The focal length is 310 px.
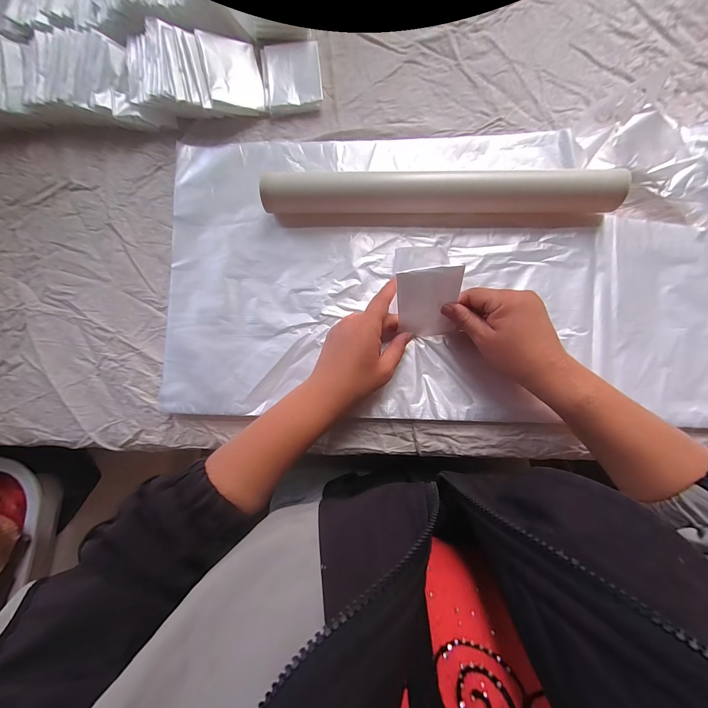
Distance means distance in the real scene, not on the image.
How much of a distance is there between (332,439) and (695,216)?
440mm

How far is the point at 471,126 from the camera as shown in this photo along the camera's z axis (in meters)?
0.356

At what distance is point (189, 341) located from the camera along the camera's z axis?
338mm

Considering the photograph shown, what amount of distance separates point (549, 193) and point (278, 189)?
27.9 centimetres

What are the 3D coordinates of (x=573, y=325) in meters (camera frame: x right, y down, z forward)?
(0.230, -0.029, 0.319)

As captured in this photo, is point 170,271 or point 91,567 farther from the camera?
point 170,271

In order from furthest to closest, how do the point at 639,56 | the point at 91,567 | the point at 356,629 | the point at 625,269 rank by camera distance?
1. the point at 639,56
2. the point at 625,269
3. the point at 91,567
4. the point at 356,629

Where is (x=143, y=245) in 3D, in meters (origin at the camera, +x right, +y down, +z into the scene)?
(-0.251, -0.129, 0.363)

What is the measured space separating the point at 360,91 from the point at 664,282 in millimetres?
399

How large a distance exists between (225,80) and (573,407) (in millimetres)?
494

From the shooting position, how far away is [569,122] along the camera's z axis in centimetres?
34.2

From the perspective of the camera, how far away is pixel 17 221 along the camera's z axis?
0.377 meters

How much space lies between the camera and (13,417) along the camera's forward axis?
14.13 inches

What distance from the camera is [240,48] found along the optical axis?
1.198ft

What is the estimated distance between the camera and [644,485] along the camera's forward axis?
9.26 inches

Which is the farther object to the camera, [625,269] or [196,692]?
[625,269]

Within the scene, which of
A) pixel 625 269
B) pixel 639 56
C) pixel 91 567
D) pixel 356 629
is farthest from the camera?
pixel 639 56

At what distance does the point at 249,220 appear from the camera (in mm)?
353

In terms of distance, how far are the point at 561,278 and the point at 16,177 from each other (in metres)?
0.659

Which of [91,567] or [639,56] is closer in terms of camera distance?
[91,567]

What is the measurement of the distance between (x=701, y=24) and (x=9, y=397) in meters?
0.905

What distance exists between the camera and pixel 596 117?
13.39 inches

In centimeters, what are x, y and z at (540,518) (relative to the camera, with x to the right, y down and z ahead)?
(10.2, 9.0, 16.7)
